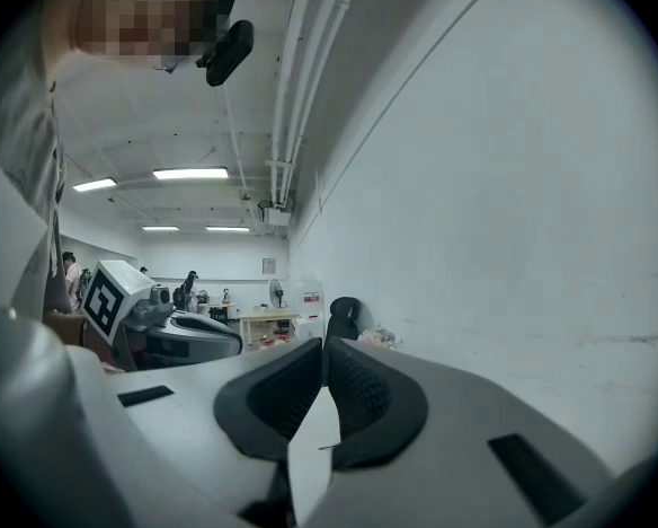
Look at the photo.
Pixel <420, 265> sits 60.8 centimeters from the camera.
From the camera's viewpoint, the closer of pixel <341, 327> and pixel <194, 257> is pixel <341, 327>.
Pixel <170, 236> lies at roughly 439.3 centimeters from the camera.
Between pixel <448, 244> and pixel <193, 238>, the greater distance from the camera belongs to pixel <193, 238>.
